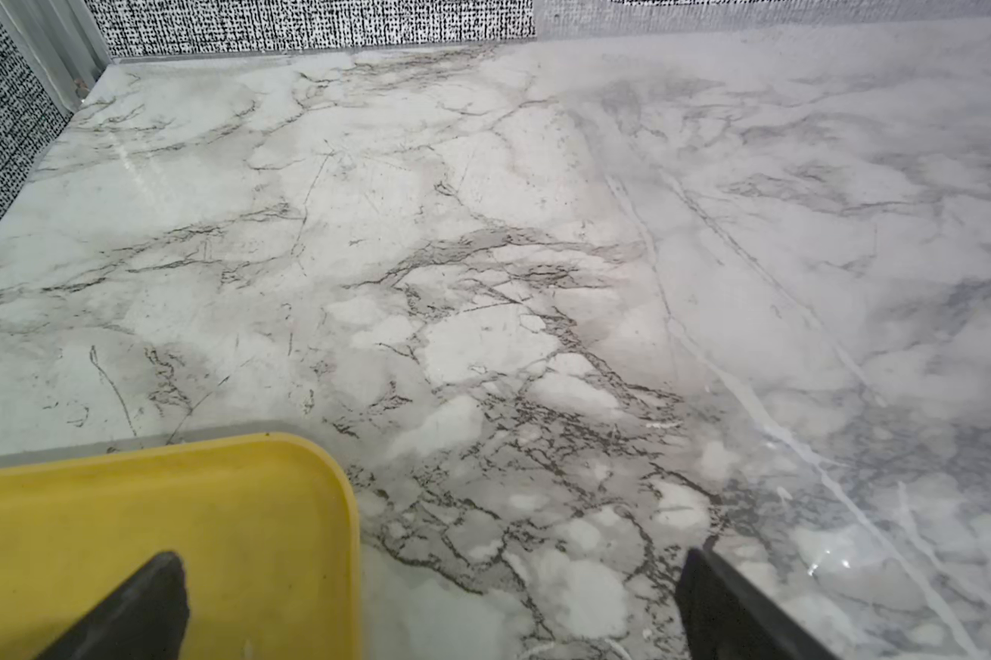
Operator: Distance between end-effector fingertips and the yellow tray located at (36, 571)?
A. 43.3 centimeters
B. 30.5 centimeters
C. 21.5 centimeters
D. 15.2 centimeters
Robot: D.
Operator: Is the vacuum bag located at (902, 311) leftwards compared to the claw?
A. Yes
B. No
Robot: B.
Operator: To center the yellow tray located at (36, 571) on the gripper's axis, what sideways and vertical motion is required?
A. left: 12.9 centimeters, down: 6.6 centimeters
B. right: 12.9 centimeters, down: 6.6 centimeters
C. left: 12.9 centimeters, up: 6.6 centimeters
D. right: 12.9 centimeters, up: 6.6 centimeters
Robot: A.
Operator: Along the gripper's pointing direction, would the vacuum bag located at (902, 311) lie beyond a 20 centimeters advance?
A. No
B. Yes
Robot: A.
